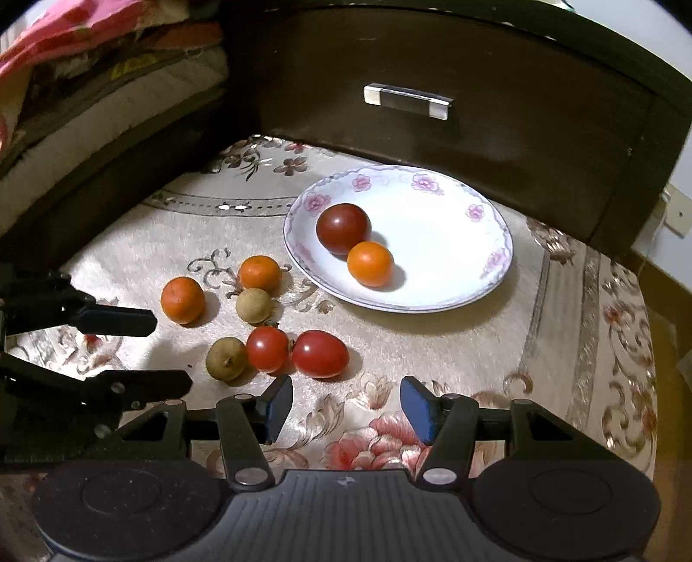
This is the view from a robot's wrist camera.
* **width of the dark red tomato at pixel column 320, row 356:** 34 mm.
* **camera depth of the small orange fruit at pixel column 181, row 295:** 206 mm.
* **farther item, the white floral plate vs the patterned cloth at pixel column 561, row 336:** The white floral plate.
